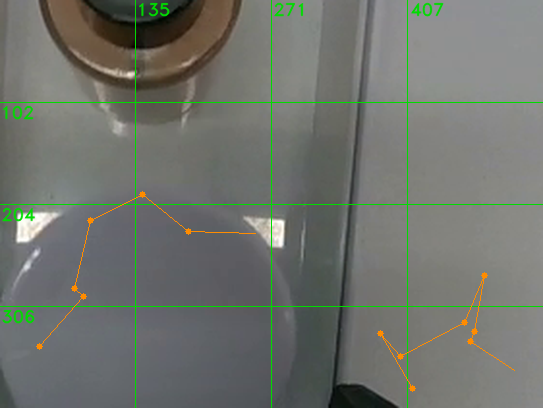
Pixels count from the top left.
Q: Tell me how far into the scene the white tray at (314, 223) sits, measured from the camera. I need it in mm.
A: 195
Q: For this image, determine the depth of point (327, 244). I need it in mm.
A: 196
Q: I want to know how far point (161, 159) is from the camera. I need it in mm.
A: 188
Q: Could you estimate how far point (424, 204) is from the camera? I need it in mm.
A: 201
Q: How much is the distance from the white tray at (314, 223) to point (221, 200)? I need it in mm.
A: 24
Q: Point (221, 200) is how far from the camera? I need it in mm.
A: 191
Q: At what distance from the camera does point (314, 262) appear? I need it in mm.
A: 195
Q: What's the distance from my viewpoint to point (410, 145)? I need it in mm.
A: 200
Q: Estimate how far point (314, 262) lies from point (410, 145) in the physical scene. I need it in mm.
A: 38
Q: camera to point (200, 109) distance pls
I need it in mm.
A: 190
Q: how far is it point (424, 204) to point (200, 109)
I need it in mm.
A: 62
